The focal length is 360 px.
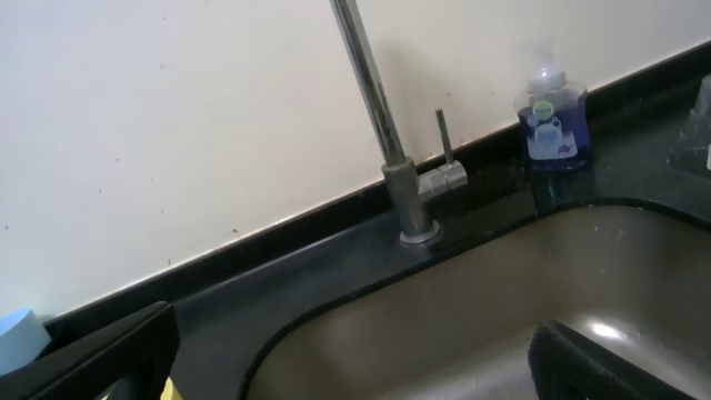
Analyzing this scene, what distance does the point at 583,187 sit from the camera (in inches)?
13.56

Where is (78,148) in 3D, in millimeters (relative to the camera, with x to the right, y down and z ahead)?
(-299, -60, 387)

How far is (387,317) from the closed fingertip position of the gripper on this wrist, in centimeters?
26.1

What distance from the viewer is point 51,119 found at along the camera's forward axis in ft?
1.228

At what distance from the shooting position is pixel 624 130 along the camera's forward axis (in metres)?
0.401

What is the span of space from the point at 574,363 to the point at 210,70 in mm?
398

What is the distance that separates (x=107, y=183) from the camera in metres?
0.403

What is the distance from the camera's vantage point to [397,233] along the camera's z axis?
1.277ft

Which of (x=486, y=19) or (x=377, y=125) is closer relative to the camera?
(x=377, y=125)

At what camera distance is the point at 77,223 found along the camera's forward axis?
16.30 inches

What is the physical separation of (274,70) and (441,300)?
0.290 metres

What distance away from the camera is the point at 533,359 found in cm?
9.6

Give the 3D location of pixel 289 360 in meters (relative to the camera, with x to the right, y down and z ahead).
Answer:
(-0.060, 0.141, 0.326)

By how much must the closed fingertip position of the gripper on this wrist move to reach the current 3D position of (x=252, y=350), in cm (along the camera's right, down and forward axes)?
(-9.2, 10.1, 22.2)

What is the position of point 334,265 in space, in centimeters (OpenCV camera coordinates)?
(-2.2, 6.5, 38.6)

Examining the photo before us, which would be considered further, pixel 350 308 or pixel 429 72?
pixel 429 72

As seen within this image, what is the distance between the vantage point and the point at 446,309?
0.350m

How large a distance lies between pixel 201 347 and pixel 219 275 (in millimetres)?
102

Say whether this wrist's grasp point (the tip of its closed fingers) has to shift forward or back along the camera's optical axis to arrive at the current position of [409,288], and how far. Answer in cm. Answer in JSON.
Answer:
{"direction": "forward", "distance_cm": 24.2}

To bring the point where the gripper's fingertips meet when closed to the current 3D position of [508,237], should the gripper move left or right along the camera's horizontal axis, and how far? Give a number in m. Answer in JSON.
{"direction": "right", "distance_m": 0.142}

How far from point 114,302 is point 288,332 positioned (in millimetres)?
256

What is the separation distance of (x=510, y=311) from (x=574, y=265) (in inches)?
3.00

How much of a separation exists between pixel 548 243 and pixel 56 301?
56.8 centimetres

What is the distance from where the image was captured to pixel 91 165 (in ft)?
1.294

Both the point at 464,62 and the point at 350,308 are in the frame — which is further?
the point at 464,62
